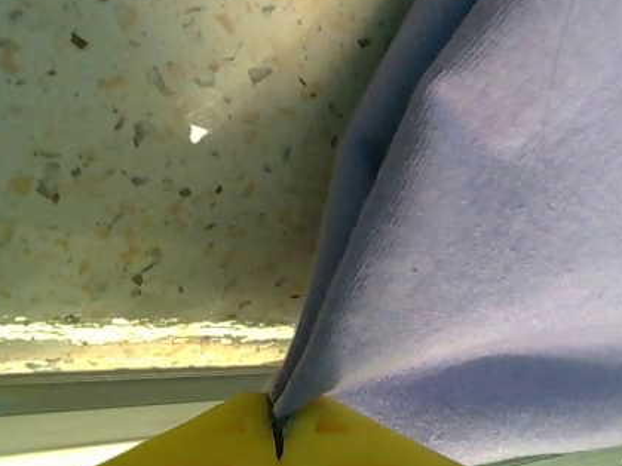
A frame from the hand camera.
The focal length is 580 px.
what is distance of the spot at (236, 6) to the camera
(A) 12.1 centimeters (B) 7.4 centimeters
(B) 7.4 centimeters
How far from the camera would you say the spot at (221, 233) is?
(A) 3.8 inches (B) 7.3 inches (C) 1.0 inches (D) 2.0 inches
(A) 3.8 inches
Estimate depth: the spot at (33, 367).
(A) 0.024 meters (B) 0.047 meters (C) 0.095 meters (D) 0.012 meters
(C) 0.095 meters
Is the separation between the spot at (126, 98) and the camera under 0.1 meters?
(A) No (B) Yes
(B) Yes
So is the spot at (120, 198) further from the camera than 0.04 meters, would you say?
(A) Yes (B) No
(A) Yes
